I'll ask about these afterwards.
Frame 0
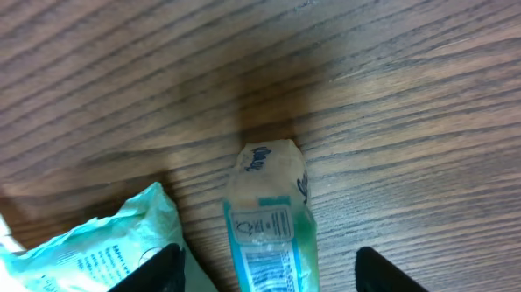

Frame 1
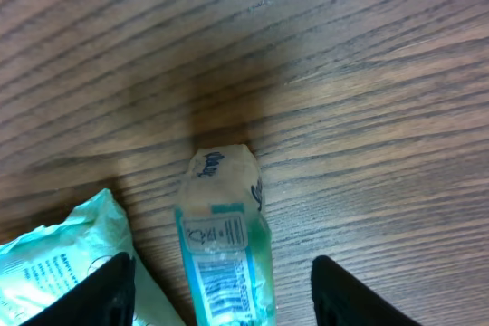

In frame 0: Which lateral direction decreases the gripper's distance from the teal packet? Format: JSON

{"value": "left"}

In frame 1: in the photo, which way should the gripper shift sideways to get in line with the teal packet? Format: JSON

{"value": "left"}

